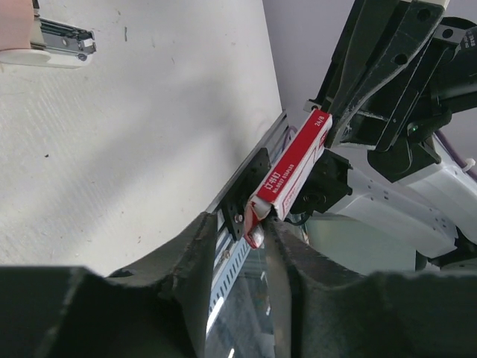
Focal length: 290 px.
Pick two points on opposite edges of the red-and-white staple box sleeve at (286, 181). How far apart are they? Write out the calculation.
Real size ≈ 8.2 cm
Edges: (245, 238), (332, 119)
Size in the image = √((332 - 245)² + (238 - 119)²) = 147 px
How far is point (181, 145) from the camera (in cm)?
31.3
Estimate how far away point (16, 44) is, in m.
0.152
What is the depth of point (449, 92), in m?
0.266
